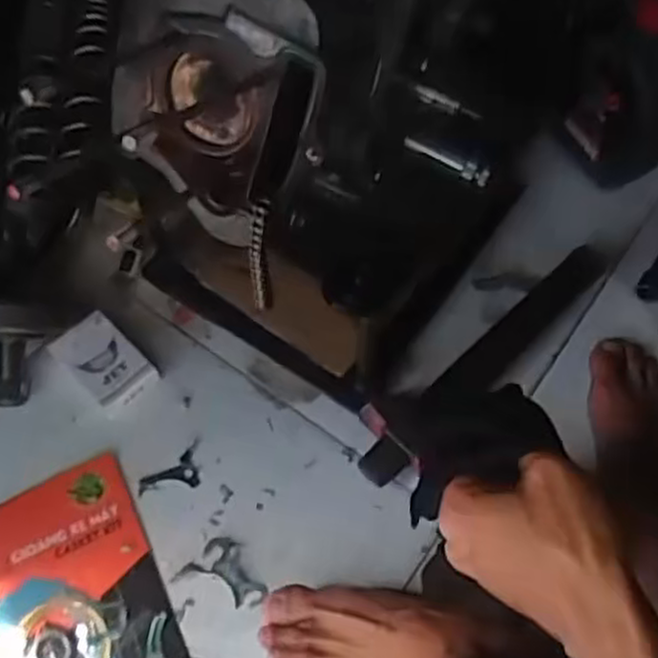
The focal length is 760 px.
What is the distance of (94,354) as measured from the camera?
69.3cm

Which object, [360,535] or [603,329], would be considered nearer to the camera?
[360,535]

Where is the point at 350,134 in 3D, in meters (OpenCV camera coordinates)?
(0.012, -0.111, 0.435)

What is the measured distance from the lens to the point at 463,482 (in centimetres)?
37.6

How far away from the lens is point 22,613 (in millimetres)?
609

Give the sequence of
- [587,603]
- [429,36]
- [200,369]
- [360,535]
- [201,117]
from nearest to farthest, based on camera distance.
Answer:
1. [587,603]
2. [201,117]
3. [429,36]
4. [360,535]
5. [200,369]

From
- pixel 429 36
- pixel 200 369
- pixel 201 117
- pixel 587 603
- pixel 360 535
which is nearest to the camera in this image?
pixel 587 603

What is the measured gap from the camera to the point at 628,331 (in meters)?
0.730

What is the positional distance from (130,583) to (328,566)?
16.1cm

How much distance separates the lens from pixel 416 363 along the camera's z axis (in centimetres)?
70.8

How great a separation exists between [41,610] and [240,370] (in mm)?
258

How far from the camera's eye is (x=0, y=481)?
65.7cm

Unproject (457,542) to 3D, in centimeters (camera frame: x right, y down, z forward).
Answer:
(6.1, 10.1, 36.4)

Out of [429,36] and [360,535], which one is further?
[360,535]

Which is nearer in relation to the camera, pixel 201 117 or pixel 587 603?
pixel 587 603

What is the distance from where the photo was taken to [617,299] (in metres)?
0.746

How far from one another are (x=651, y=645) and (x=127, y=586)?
0.431 metres

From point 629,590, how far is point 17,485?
0.520 m

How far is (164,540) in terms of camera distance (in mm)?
636

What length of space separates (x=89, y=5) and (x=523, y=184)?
1.545ft

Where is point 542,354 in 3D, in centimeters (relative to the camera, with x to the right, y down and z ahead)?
(20.0, 2.4, 72.0)

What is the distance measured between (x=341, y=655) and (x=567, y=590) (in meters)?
0.293

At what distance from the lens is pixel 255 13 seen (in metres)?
0.360
